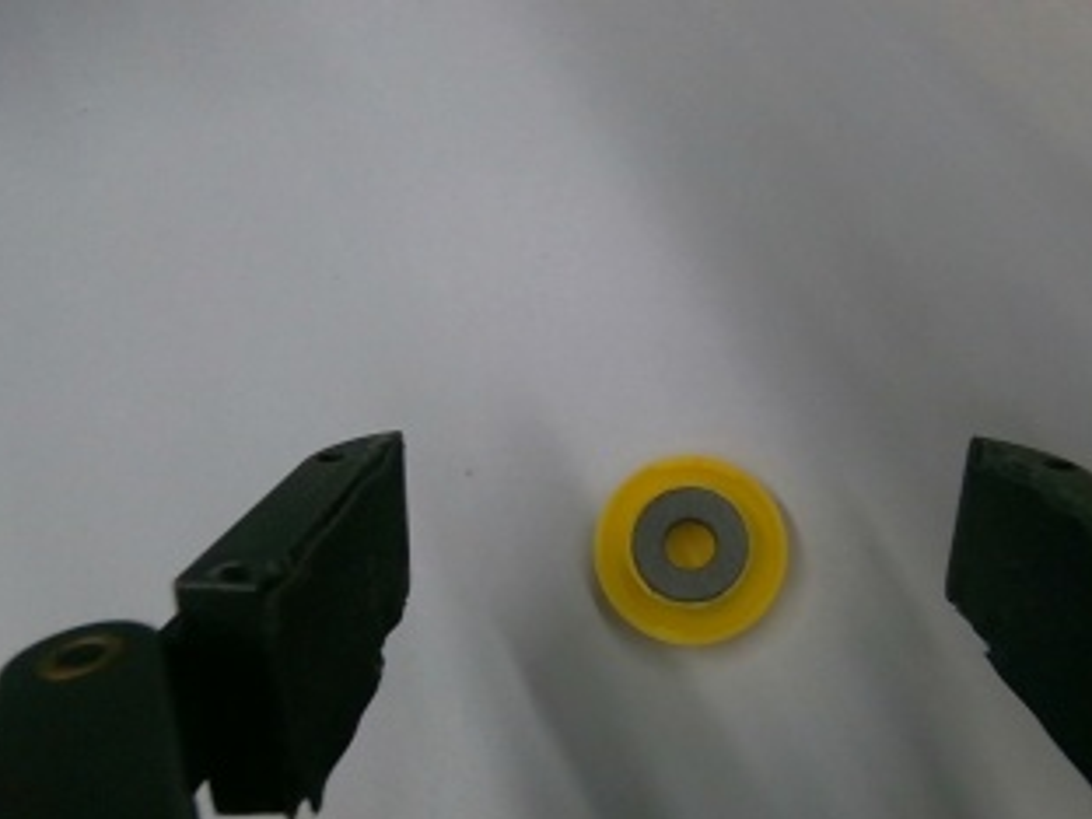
**Question:** How wide is the yellow disc at (684, 621) where the fingers would close on it, in cm?
**Answer:** 3.0

**Question:** Depth to the yellow disc at (684, 621), please. (in cm)
**Answer:** 11.6

